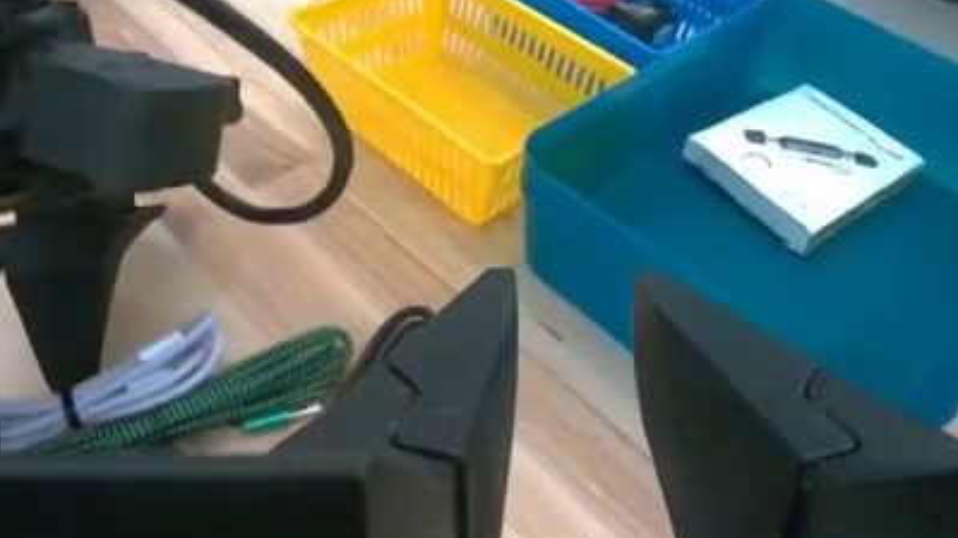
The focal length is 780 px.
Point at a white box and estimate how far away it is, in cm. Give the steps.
Pixel: (805, 162)
Edge pixels: (748, 110), (864, 211)
Size in the image = √((864 − 748)² + (211 − 110)²) = 154 px
Real size ≈ 8.4 cm
Distance from the camera = focal length × real size / size in the image = 780 × 8.4 / 154 = 42.5 cm
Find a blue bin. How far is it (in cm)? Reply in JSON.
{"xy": [891, 303], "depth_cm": 37.9}
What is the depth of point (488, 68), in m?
0.47
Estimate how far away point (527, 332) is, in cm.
34.1
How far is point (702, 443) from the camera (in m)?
0.08
